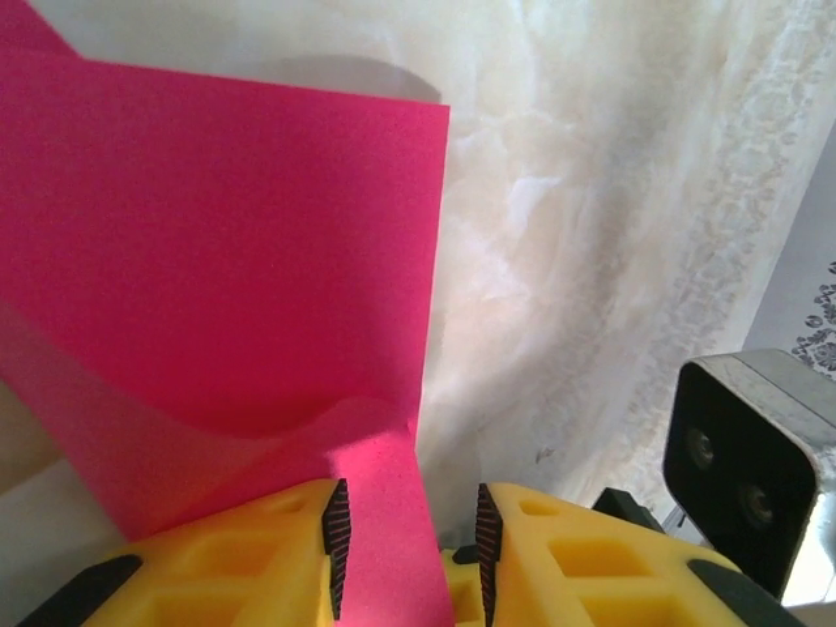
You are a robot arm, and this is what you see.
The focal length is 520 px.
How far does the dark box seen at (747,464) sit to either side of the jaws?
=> right: 7.0 cm
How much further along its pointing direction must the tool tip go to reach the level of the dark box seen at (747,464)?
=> 1.3 cm
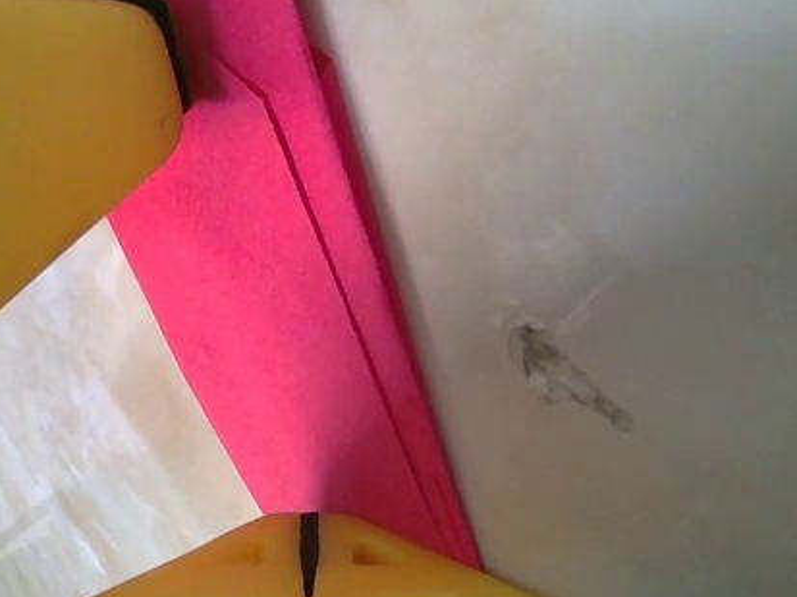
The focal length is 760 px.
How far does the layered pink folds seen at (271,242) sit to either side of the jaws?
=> left: 0.5 cm
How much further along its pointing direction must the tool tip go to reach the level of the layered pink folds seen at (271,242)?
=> 1.0 cm
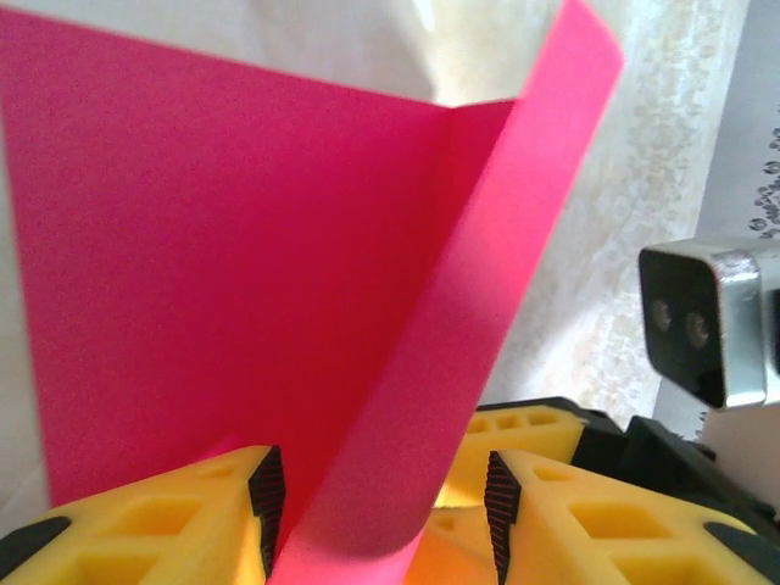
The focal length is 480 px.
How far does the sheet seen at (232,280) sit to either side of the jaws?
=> left: 3.1 cm
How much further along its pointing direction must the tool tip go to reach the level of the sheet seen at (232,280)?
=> 1.8 cm
